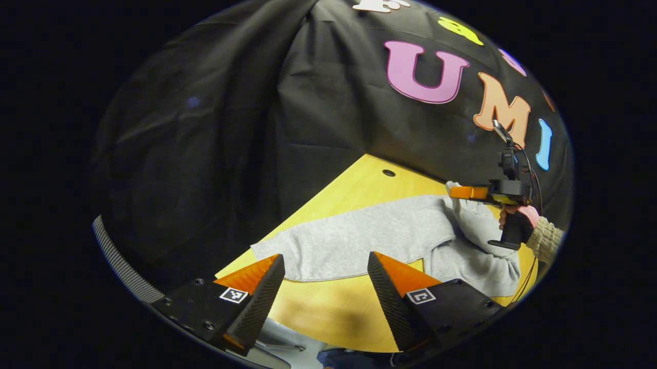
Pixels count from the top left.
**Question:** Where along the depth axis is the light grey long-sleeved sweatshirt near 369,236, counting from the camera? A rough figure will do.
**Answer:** Approximately 31 centimetres

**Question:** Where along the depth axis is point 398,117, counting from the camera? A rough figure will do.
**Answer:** Approximately 55 centimetres

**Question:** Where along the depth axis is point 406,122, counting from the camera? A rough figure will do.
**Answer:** Approximately 55 centimetres

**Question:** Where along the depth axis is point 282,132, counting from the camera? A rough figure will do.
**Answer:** Approximately 64 centimetres

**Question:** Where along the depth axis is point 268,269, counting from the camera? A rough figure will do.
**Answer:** Approximately 11 centimetres

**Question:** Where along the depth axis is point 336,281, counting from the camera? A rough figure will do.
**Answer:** Approximately 22 centimetres

